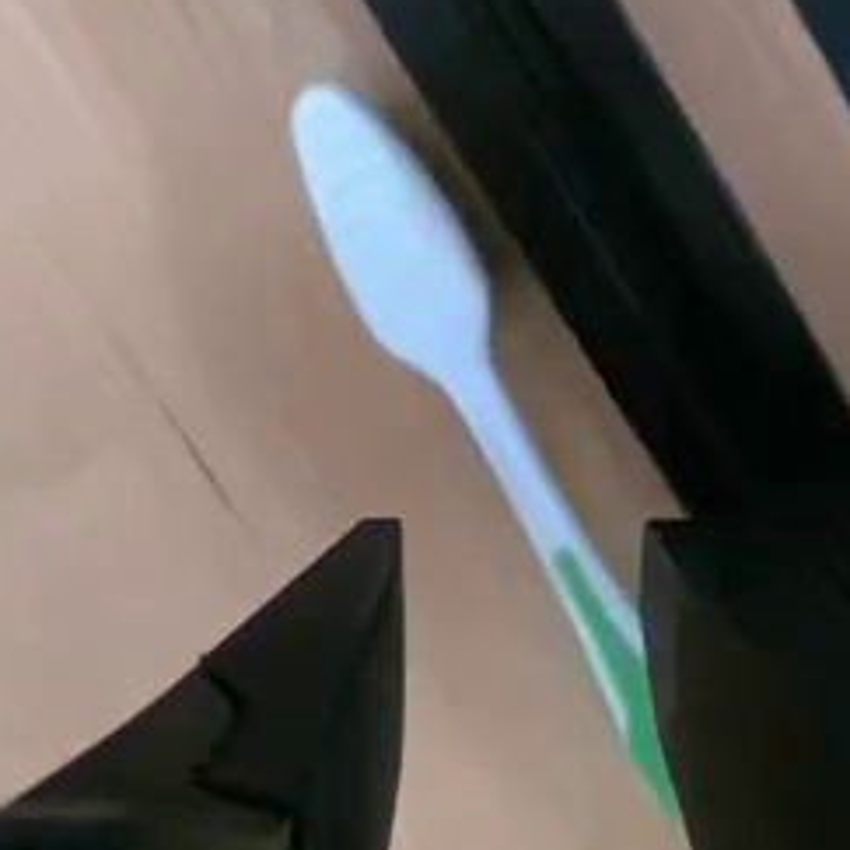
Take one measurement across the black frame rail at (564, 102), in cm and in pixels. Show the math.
Real size ≈ 2.1 cm
Opposite edges: (467, 163), (643, 54)
Size in pixels = √((643 - 467)² + (163 - 54)²) = 207 px
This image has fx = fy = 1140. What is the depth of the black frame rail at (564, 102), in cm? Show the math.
Depth = focal length × real size / size in pixels = 1140 × 2.1 / 207 = 11.6 cm
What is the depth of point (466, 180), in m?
0.126
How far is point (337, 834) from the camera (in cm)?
6.8
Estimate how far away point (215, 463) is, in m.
0.136
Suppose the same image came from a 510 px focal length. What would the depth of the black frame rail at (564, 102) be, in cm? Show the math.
Depth = focal length × real size / size in pixels = 510 × 2.1 / 207 = 5.2 cm
